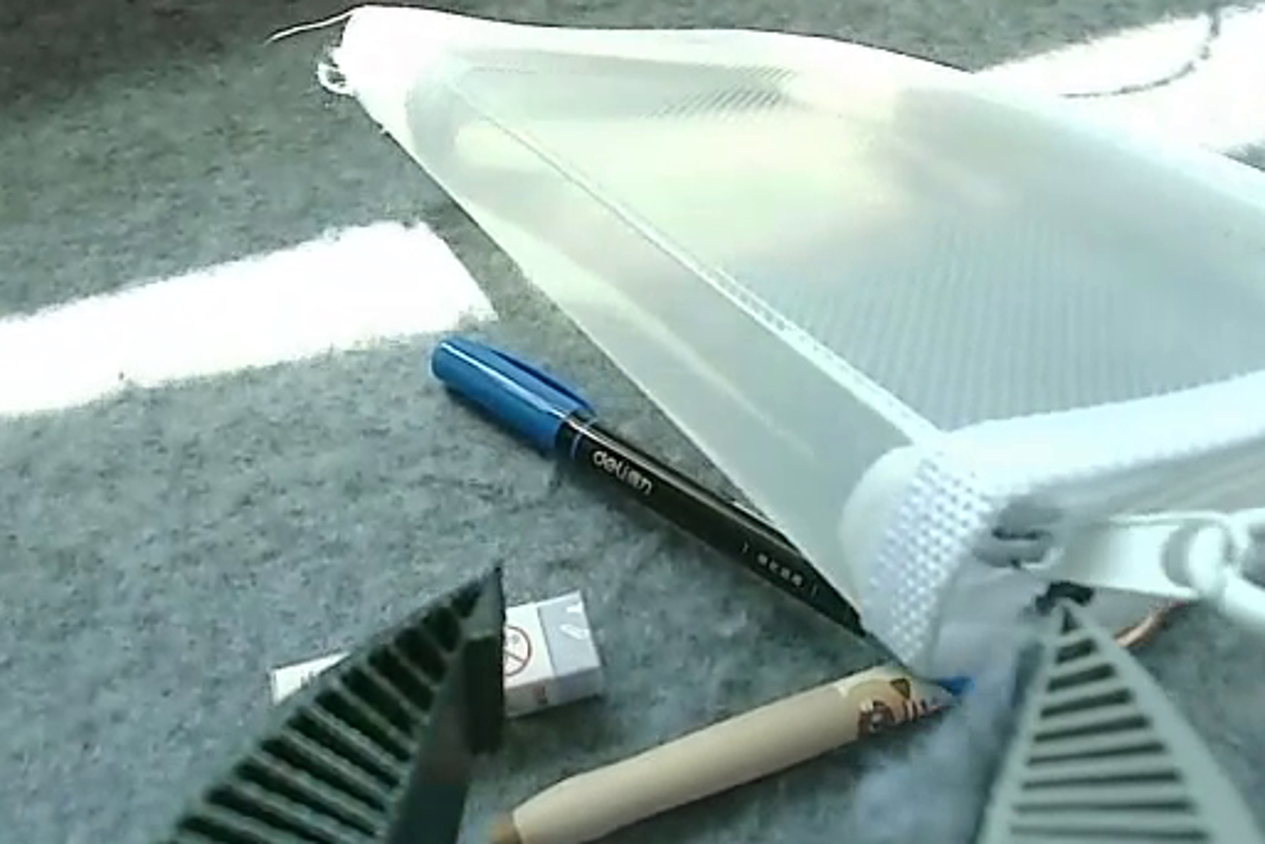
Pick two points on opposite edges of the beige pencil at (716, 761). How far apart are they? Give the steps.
Actual size ≈ 1.0 cm
Opposite edges: (705, 729), (726, 787)
Apparent size = √((726 - 705)² + (787 - 729)²) = 62 px
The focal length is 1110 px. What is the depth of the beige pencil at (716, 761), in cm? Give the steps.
Distance = focal length × actual size / apparent size = 1110 × 1.0 / 62 = 17.9 cm
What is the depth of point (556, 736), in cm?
20.9
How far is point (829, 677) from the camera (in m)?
0.21
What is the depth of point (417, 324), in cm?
27.4
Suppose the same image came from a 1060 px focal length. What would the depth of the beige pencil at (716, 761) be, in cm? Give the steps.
Distance = focal length × actual size / apparent size = 1060 × 1.0 / 62 = 17.1 cm
